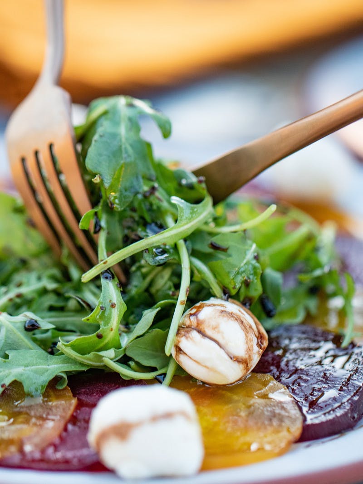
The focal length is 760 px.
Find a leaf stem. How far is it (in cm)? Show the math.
Location: (181, 290)
Edges: (168, 355), (172, 217)
Size in the image = sqrt((172 - 168)**2 + (355 - 217)**2) = 138 px
Actual size ~ 4.3 cm
Depth = focal length * actual size / size in the image = 760 * 4.3 / 138 = 23.7 cm
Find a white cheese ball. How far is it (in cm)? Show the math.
Location: (147, 432)
Edges: (90, 421), (203, 443)
Size in the image = sqrt((203 - 90)**2 + (443 - 421)**2) = 115 px
Actual size ~ 2.9 cm
Depth = focal length * actual size / size in the image = 760 * 2.9 / 115 = 19.2 cm
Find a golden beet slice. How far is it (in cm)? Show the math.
Location: (244, 419)
Edges: (172, 384), (301, 428)
Size in the image = sqrt((301 - 172)**2 + (428 - 384)**2) = 136 px
Actual size ~ 3.9 cm
Depth = focal length * actual size / size in the image = 760 * 3.9 / 136 = 21.8 cm
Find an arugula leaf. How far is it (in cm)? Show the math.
Location: (164, 237)
Edges: (81, 279), (211, 203)
Size in the image = sqrt((211 - 81)**2 + (279 - 203)**2) = 151 px
Actual size ~ 4.8 cm
Depth = focal length * actual size / size in the image = 760 * 4.8 / 151 = 24.2 cm
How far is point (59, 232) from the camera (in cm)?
28.8
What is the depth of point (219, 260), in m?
0.26
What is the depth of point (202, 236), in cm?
26.3
